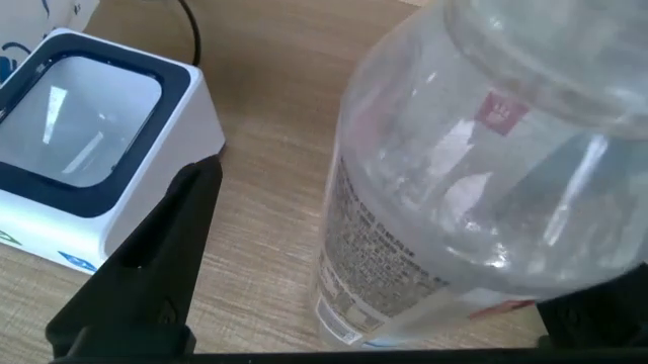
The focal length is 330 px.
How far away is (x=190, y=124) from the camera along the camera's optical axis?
0.202 meters

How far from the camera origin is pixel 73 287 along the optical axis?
19.0 centimetres

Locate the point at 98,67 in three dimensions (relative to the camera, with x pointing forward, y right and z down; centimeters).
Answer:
(19.6, -13.5, -6.8)

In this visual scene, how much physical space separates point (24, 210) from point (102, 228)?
3.9 cm

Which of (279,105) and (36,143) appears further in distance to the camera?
(279,105)

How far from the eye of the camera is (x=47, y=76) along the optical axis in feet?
0.638

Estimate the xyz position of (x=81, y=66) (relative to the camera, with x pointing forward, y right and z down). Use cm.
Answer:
(19.7, -14.6, -6.9)

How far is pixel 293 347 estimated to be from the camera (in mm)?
189

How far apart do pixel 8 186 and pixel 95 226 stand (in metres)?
0.050

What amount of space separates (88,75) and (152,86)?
0.135ft

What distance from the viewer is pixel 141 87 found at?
0.194 m

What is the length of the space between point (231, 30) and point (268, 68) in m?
0.054

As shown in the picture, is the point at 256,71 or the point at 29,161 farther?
the point at 256,71

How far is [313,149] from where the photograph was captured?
0.248 metres

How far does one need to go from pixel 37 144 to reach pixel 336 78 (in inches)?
8.03

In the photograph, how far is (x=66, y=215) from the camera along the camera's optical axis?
16.1cm

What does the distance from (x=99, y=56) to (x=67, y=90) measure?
1.12 inches

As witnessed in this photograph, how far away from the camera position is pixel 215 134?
0.757ft

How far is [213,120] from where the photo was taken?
8.77 inches

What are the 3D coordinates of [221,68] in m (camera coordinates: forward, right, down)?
(0.272, -0.084, -0.093)

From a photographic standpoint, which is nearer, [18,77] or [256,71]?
[18,77]
